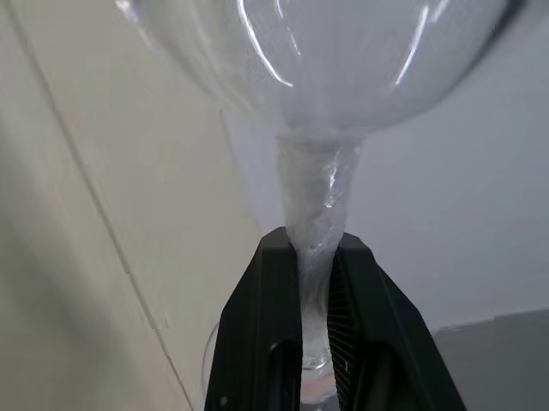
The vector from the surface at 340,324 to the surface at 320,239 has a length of 0.7 inches.
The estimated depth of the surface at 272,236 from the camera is 3.0 inches.
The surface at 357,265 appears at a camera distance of 2.8 inches.
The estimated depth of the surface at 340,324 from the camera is 2.7 inches.
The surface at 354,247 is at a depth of 3.0 inches.
